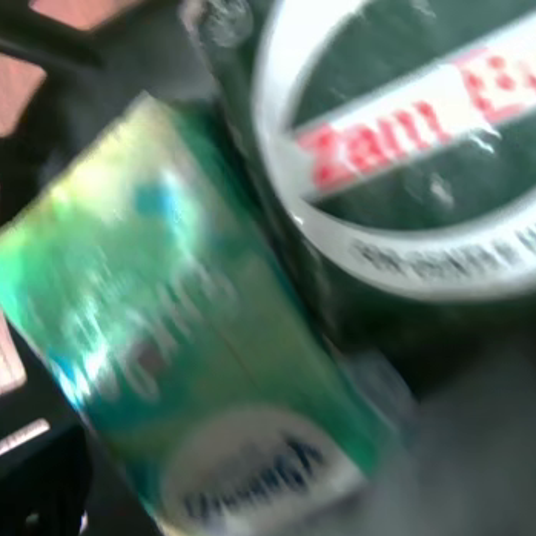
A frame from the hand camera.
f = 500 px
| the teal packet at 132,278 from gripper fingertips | 4.7 centimetres |
